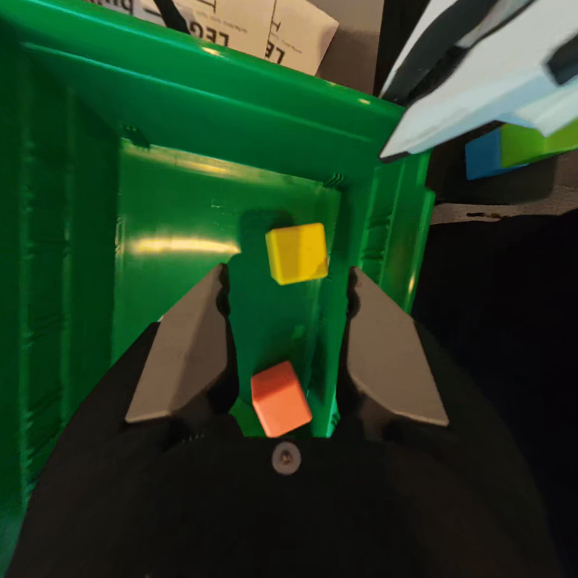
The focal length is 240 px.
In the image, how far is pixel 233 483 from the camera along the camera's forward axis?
0.152ft

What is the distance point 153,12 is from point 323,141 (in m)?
0.172

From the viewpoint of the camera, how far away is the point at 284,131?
0.150 meters

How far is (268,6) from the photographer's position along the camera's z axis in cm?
19.3

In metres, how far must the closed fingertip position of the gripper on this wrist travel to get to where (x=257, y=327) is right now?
0.099

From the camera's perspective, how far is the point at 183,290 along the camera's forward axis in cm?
21.2

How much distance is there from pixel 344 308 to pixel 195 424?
0.154 meters

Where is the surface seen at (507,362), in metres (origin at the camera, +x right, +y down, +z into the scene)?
(0.194, 0.065, 0.215)

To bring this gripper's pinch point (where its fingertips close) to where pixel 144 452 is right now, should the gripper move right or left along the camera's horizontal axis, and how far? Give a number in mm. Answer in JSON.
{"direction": "left", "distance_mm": 32}

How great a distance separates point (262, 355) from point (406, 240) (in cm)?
16.3

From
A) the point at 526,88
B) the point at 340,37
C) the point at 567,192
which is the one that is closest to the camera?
the point at 526,88

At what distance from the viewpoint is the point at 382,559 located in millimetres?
38

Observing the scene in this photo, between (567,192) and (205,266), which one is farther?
(567,192)

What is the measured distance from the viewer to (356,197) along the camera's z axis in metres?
0.201

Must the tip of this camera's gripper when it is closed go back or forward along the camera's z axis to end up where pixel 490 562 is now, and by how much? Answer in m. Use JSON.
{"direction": "back", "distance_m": 0.114}

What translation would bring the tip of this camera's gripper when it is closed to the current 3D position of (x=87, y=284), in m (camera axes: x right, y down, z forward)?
(-0.139, 0.012, 0.015)

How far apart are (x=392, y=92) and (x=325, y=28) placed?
143 millimetres

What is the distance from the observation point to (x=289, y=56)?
204 millimetres

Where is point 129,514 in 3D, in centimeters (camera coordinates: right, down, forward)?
(-2.8, 4.0, 4.3)

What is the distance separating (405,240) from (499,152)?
0.216 meters

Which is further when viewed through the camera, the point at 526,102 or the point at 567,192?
the point at 567,192

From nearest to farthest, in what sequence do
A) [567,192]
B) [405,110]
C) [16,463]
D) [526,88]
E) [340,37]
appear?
[526,88]
[405,110]
[16,463]
[340,37]
[567,192]

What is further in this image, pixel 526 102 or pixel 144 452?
pixel 526 102

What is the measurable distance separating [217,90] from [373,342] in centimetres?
14.1

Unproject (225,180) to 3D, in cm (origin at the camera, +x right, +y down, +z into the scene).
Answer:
(-5.3, -9.1, 20.4)

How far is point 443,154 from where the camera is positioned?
291mm

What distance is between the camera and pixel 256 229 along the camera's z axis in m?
0.216
